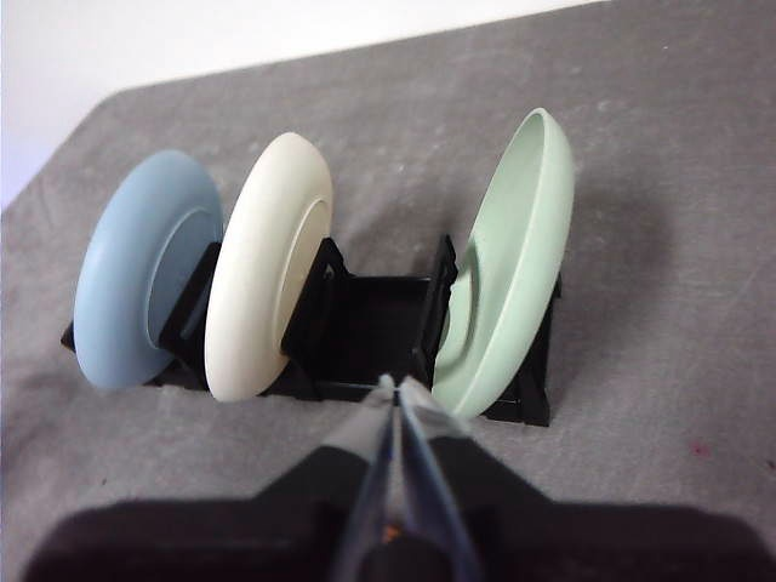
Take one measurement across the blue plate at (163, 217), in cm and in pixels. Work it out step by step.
Real span ≈ 17.9 cm
Opposite edges: (96, 384), (189, 158)
Span in pixels = √((189 − 96)² + (384 − 158)²) = 244 px
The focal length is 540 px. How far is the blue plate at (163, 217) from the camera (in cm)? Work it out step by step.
Depth = focal length × real span / span in pixels = 540 × 17.9 / 244 = 39.6 cm
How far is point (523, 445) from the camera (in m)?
0.364
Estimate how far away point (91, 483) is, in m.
0.464
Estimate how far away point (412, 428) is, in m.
0.105
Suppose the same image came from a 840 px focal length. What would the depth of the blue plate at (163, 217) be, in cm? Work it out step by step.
Depth = focal length × real span / span in pixels = 840 × 17.9 / 244 = 61.6 cm
